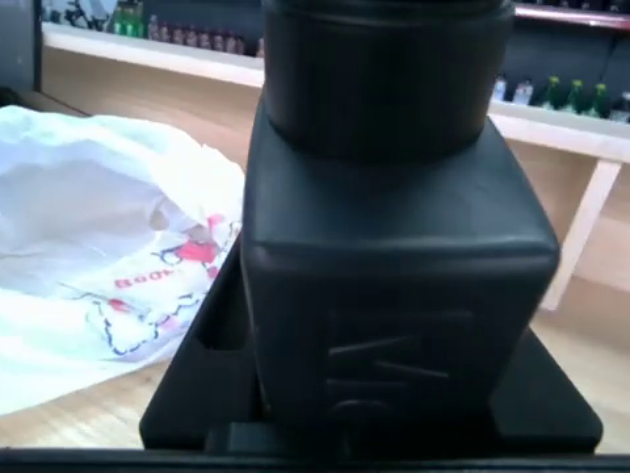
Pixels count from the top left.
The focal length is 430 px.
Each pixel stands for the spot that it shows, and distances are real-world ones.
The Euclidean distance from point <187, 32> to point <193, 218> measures 1.789 meters.
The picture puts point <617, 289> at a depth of 0.483 meters.
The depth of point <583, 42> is 1.672 meters.
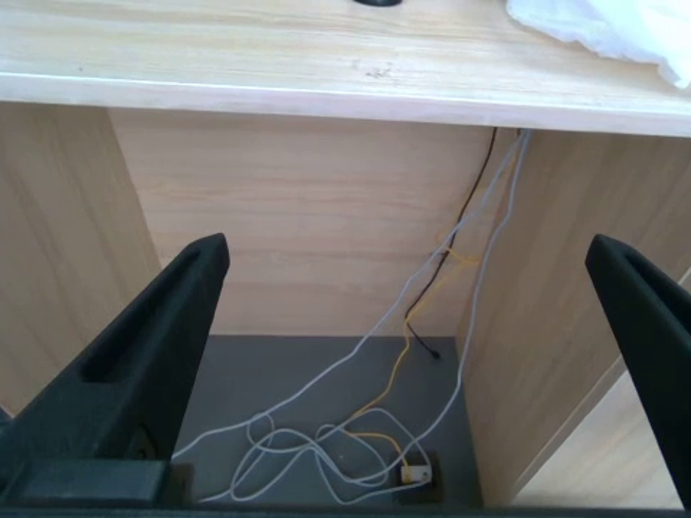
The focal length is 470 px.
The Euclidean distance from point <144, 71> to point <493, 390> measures 0.921 meters.
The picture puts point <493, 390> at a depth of 1.012 meters.
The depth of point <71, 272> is 0.755 meters.
